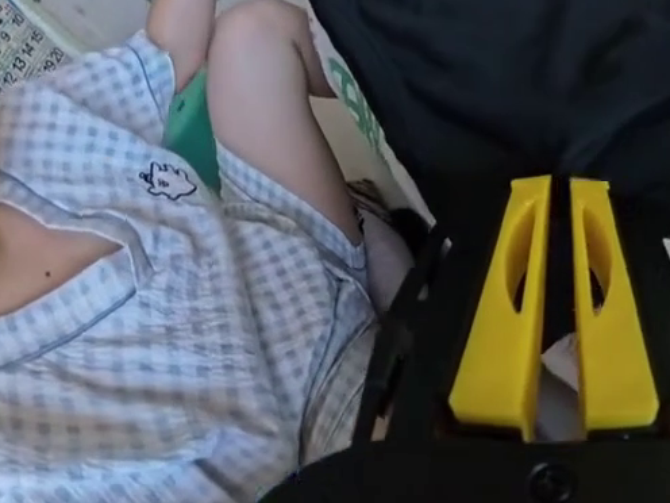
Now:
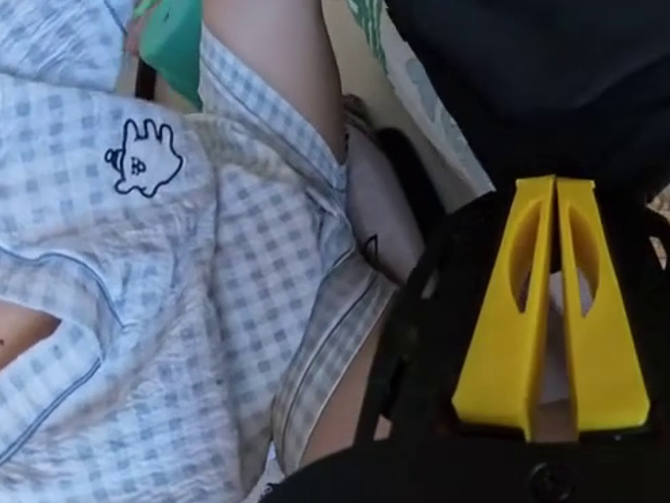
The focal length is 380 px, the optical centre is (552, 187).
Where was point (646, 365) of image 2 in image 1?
on the gripper
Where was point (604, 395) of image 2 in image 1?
on the gripper
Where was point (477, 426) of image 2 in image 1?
on the gripper
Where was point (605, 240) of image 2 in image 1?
on the gripper
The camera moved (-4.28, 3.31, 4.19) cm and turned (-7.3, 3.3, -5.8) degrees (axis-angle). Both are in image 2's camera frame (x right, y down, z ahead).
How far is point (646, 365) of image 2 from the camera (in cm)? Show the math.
In image 1: it moves with the camera, so can't triangulate
Depth ≈ 6.5 cm
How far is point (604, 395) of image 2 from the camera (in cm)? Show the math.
In image 1: it moves with the camera, so can't triangulate
Depth ≈ 6.1 cm
